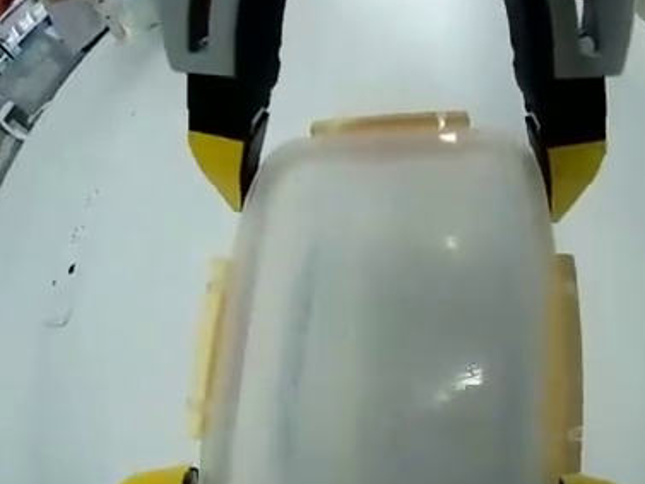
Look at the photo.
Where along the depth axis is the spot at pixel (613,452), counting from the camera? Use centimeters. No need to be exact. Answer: 10 cm.
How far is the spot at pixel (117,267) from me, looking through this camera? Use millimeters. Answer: 269 mm.
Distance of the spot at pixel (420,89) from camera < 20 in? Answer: Yes.
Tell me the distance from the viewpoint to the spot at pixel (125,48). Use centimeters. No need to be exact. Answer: 65 cm.
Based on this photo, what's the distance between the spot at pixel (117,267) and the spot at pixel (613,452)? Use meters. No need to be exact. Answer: 0.35 m.
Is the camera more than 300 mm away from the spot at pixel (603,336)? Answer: No.
